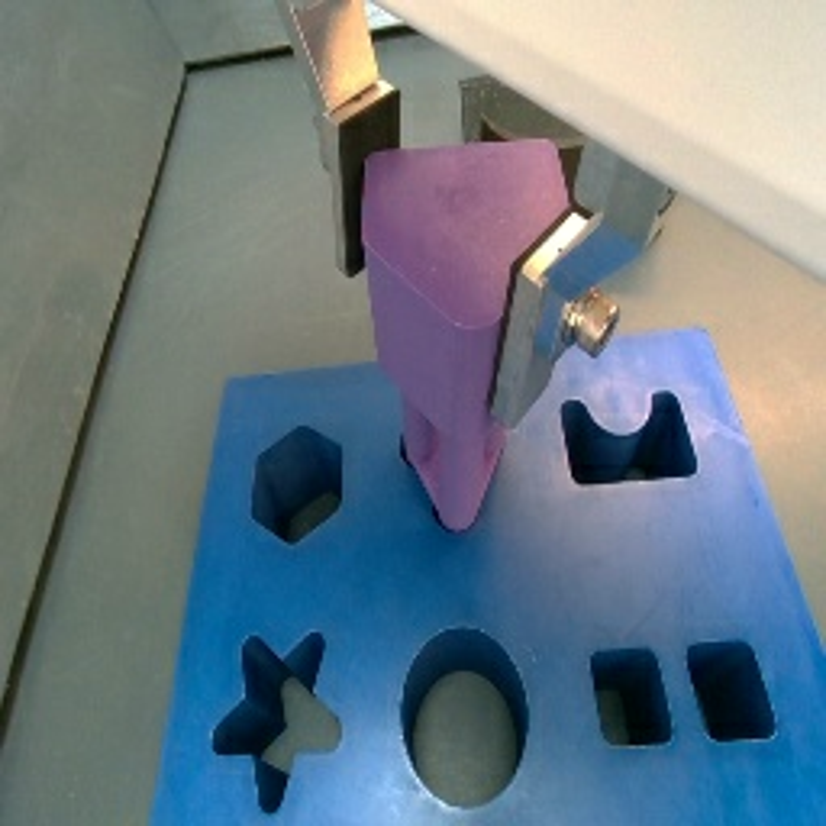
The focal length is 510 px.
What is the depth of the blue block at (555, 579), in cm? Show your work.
Real size ≈ 22.5 cm
Edge pixels: (195, 579), (795, 579)
Size in the image = 795 - 195 = 600 px
Depth = focal length × real size / size in the image = 510 × 22.5 / 600 = 19.1 cm
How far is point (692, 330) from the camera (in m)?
0.229
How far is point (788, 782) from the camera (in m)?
0.154
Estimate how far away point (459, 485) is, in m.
0.183
